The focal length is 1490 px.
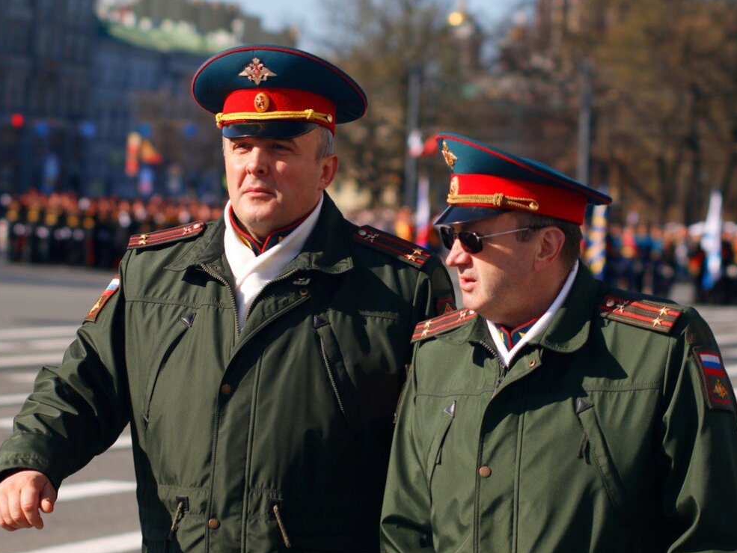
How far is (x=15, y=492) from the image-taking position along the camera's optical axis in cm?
331

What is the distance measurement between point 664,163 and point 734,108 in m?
4.83

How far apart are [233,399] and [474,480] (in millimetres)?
628

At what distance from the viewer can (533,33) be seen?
200ft

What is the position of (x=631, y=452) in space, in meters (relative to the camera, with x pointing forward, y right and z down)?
(3.05, 0.54, 0.36)

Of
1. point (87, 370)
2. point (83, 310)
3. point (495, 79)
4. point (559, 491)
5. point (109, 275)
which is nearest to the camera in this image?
point (559, 491)

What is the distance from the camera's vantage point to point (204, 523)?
3.41 m

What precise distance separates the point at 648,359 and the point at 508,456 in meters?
0.35

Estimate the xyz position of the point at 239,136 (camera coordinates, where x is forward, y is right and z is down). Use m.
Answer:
(3.62, -0.31, -0.34)

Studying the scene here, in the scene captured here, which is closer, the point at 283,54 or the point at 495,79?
the point at 283,54

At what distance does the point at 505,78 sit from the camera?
63.2 meters

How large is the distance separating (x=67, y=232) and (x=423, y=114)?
2891 centimetres

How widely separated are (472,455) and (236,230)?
35.4 inches

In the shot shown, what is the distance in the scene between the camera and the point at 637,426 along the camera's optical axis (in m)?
3.06

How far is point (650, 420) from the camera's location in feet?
10.0

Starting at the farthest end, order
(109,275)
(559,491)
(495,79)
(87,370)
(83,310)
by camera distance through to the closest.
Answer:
(495,79), (109,275), (83,310), (87,370), (559,491)

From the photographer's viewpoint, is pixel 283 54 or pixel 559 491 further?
pixel 283 54

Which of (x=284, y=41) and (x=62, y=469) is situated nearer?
(x=62, y=469)

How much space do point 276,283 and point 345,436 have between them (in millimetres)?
399

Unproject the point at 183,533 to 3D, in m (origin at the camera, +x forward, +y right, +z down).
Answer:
(3.43, -0.43, 0.59)

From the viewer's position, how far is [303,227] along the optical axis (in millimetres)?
3641

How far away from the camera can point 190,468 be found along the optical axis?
3445 mm

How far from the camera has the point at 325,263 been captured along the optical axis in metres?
3.58
